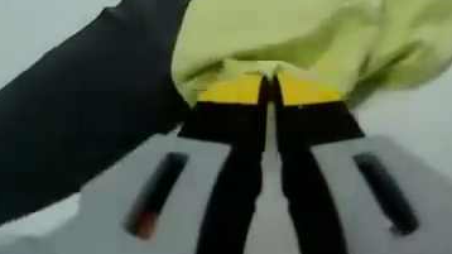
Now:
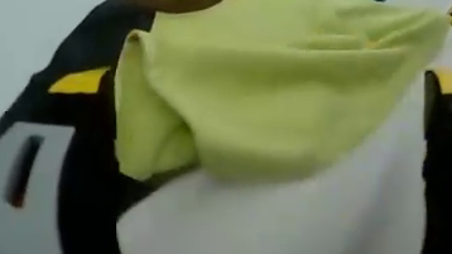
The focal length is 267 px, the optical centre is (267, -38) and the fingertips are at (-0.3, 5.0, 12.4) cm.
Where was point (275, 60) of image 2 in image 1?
[304, 12]
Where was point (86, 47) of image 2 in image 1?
out of view
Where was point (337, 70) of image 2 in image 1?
[359, 23]
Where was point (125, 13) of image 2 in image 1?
out of view
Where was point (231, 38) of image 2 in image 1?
out of view
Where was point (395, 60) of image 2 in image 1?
[416, 19]
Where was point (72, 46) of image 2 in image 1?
out of view
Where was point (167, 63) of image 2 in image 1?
[213, 9]
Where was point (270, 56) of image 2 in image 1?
[300, 9]
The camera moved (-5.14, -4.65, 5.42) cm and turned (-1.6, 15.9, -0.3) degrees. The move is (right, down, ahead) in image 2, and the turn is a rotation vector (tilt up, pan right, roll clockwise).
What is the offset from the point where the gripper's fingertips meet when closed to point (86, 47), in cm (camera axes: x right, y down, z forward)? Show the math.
Same point in image 1: out of view, so can't triangulate
Depth ≈ 17.1 cm
Right of the camera ≈ -14.7 cm
Down from the camera ≈ 6.8 cm
Offset = (right, down, depth) - fingertips = (-14.7, 6.8, 17.1) - (-0.3, 5.0, 12.4) = (-14.4, 1.8, 4.7) cm
Is that point where the fingertips would close? no
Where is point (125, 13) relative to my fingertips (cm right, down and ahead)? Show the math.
Same point in image 1: out of view, so can't triangulate
Depth ≈ 21.5 cm
Right of the camera ≈ -13.0 cm
Down from the camera ≈ 4.6 cm
Offset = (right, down, depth) - fingertips = (-13.0, 4.6, 21.5) - (-0.3, 5.0, 12.4) = (-12.7, -0.4, 9.1) cm
Is that point where the fingertips would close? no
